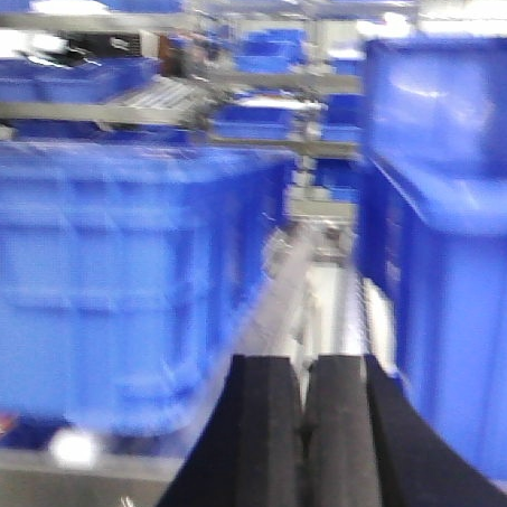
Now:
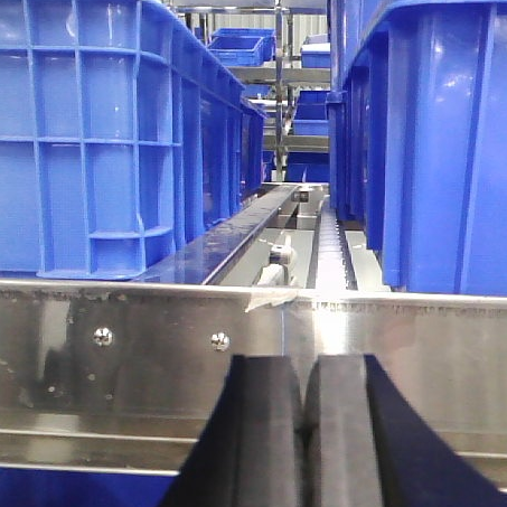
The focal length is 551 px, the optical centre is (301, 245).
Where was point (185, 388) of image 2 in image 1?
out of view
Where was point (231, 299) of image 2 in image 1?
hidden
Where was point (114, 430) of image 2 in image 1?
out of view
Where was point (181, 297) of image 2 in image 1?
hidden
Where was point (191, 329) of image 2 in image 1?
out of view
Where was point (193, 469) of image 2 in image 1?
on the gripper
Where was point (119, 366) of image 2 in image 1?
out of view
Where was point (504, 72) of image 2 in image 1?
out of view
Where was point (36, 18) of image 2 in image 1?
[75, 198]
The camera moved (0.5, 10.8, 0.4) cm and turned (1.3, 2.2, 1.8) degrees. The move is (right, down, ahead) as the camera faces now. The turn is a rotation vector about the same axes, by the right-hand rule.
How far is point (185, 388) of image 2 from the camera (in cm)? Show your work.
Same point in image 1: out of view, so can't triangulate
Depth by eye ≈ 26.7 cm
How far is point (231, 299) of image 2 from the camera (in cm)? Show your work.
Same point in image 1: hidden, so can't triangulate
Depth by eye ≈ 25.9 cm
